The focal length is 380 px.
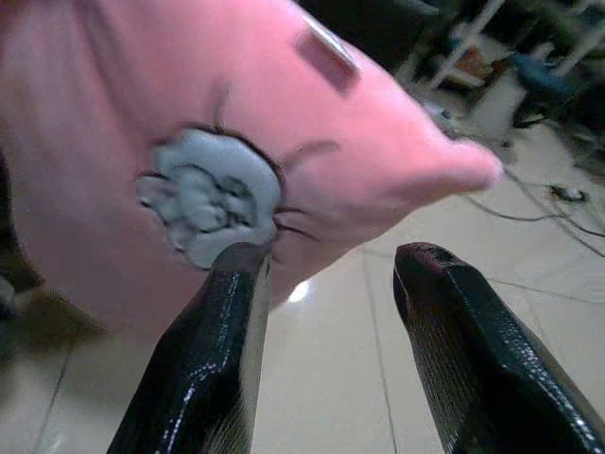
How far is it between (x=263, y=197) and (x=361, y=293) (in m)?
0.691

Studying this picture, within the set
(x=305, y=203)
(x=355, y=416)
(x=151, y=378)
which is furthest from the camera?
(x=355, y=416)

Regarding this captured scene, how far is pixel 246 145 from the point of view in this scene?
7.84 inches

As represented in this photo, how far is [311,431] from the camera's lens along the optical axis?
63.3 cm

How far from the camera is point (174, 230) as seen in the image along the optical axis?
9.31 inches

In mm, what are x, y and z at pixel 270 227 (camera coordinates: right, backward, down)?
(-18, -220, 2)

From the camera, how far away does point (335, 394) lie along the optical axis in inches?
27.18

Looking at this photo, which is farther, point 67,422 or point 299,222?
point 67,422

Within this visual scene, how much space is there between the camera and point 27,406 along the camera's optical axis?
512 mm

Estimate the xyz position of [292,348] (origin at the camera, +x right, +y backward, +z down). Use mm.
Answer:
(-18, -712, 231)

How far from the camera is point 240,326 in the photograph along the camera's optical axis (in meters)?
0.063

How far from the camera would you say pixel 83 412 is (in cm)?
53.0

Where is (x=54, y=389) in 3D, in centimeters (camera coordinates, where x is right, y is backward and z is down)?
(-34.3, -53.2, 22.9)

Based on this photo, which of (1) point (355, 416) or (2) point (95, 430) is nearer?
(2) point (95, 430)

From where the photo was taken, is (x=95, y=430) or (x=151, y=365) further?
(x=95, y=430)

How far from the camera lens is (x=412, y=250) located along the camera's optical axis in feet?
0.352

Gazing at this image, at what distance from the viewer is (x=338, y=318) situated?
79.7 cm

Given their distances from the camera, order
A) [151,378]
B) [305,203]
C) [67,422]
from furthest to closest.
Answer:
[67,422] → [305,203] → [151,378]

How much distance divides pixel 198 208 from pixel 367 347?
64.5cm

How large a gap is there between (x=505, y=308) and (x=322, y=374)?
689 millimetres

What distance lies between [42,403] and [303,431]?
0.382 m

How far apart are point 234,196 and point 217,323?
0.156 meters

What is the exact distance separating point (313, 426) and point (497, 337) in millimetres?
662
